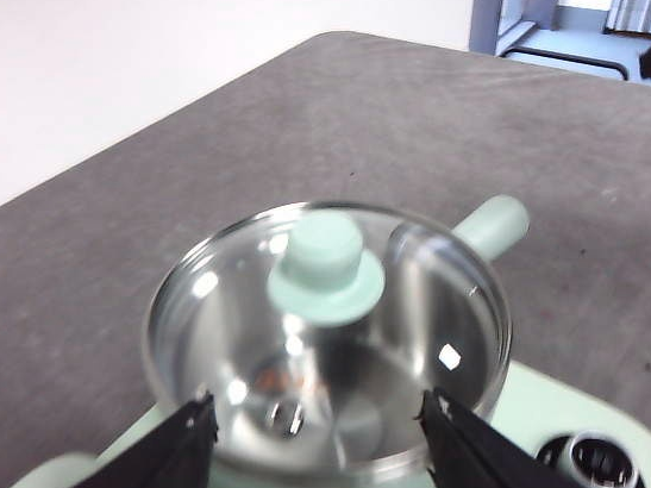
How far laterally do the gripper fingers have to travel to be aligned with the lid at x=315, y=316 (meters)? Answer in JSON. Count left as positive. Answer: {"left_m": 0.003}
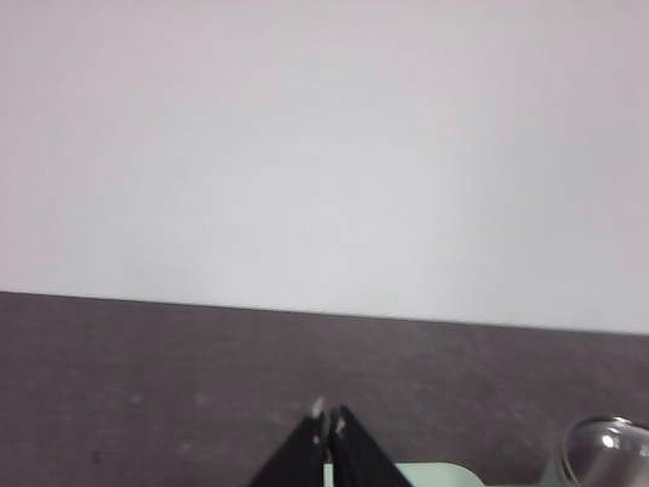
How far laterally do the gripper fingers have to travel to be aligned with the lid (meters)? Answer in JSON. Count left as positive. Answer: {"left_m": -0.249}
